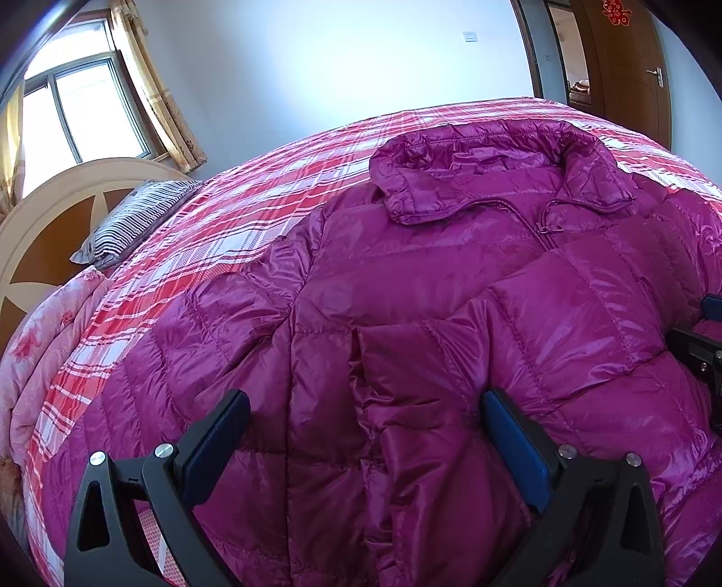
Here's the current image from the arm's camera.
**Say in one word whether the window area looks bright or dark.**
Bright

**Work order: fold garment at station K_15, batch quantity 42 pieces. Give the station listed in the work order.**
The work order lists station K_15.

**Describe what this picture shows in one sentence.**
Black gripper jaws with blue inner pads are at a purple puffy jacket spread on a bed with a red and white plaid cover, in a room with a window and a brown door.

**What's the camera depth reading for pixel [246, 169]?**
89.3 centimeters

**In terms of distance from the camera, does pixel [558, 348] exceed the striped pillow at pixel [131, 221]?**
nope

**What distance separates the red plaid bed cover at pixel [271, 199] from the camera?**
42.2 centimeters

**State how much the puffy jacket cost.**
Can't tell from the photo.

